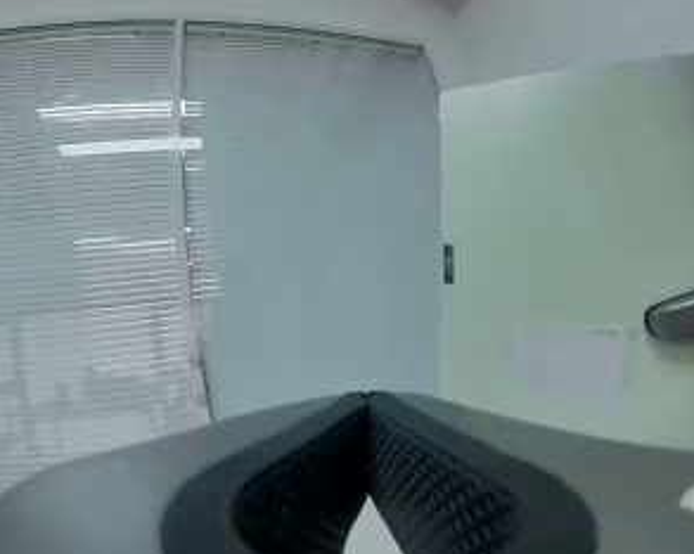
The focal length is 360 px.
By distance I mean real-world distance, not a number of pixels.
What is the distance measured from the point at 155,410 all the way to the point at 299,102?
1.088 metres

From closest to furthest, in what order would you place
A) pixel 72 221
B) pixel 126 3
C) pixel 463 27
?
pixel 72 221 < pixel 126 3 < pixel 463 27

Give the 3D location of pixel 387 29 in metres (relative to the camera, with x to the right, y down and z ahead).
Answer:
(0.176, -1.158, 1.425)

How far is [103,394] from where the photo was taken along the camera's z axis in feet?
2.798

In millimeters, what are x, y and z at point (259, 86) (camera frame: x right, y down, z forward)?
(-324, -672, 1151)

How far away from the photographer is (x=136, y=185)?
95.9 centimetres

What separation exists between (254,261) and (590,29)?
5.054 feet

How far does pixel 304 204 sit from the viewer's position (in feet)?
3.732

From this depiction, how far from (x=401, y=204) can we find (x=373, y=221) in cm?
14.1

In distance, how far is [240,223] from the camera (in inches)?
41.54

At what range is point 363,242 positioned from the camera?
118.9 centimetres

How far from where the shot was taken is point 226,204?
1051mm

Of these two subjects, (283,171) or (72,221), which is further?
(283,171)

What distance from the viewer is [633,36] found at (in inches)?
34.75

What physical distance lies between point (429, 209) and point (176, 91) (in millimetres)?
997

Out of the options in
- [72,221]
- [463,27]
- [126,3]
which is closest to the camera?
[72,221]

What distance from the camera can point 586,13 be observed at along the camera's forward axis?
101.5 centimetres

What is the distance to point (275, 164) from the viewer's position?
3.697 ft

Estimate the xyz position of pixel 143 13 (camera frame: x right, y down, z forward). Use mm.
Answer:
(-772, -934, 1008)

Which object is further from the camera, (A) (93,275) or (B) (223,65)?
(B) (223,65)

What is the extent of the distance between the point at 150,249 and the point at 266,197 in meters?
0.379

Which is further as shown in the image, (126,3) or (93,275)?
(126,3)

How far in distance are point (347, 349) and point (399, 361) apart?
7.25 inches
